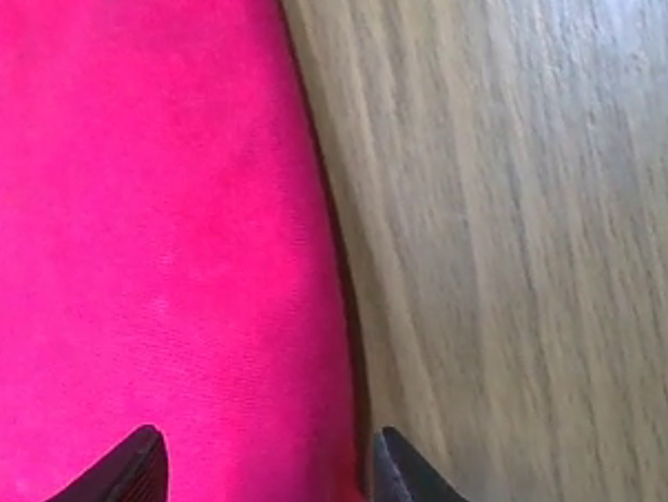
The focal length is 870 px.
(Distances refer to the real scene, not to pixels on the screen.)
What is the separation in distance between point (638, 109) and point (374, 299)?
0.06 m

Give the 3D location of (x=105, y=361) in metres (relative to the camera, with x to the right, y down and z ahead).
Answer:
(-0.052, 0.025, 0.192)

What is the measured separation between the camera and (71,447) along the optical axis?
20.1cm

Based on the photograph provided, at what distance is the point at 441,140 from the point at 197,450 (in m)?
0.08

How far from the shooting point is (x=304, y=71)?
174 millimetres

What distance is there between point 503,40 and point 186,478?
0.10m

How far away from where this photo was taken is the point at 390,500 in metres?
0.11

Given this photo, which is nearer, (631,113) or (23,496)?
(631,113)

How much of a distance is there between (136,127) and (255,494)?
0.262 ft

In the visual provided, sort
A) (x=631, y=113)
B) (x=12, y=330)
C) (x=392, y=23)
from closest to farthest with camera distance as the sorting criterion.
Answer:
(x=631, y=113) → (x=392, y=23) → (x=12, y=330)

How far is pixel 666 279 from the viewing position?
0.463ft

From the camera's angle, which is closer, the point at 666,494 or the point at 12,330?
the point at 666,494

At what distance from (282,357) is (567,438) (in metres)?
0.06

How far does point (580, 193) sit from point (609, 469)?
0.156ft

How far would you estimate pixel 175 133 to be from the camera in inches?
7.00

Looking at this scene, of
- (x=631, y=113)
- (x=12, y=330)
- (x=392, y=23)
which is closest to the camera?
(x=631, y=113)

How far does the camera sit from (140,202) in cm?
18.3

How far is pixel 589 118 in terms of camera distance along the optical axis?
0.479ft

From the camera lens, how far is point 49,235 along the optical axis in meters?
0.20

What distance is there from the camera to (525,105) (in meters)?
0.15

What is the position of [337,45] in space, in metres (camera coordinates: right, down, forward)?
(0.000, -0.039, 0.170)

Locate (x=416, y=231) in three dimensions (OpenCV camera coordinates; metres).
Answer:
(0.015, -0.003, 0.163)

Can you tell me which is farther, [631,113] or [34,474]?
[34,474]
